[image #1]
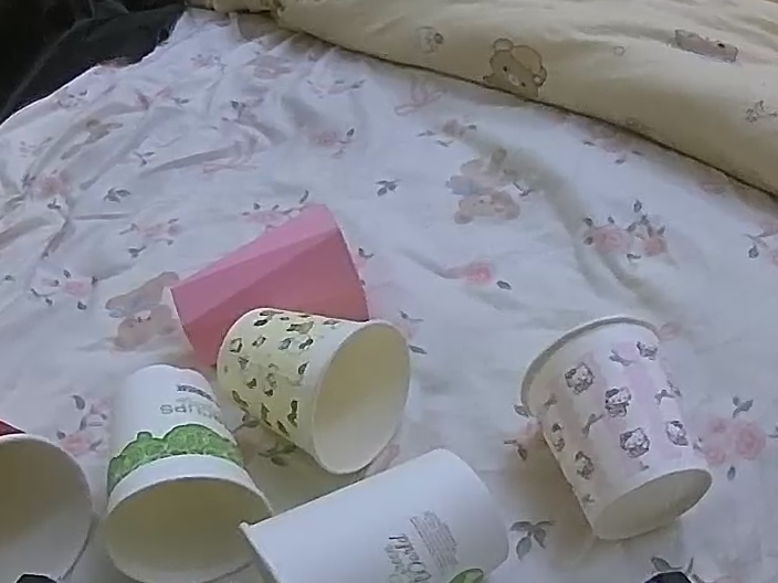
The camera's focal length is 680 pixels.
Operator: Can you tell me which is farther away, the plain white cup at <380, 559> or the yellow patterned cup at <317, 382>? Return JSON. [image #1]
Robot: {"value": "yellow patterned cup"}
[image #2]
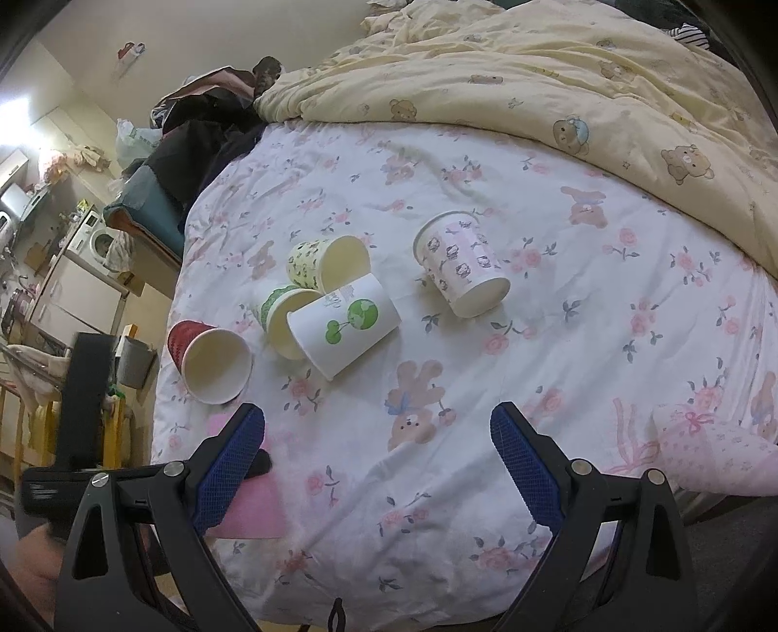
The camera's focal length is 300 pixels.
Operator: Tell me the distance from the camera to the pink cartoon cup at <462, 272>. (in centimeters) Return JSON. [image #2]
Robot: {"value_cm": 21.7}
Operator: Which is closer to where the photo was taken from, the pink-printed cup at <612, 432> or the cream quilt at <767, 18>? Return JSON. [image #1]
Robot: {"value": "pink-printed cup"}
